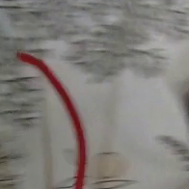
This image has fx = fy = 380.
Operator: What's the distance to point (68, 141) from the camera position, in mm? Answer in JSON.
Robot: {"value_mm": 92}
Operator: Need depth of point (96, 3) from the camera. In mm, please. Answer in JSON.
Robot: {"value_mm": 89}
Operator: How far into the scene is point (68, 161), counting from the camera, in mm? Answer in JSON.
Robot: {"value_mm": 93}
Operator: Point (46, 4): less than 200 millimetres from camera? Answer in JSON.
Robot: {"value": true}
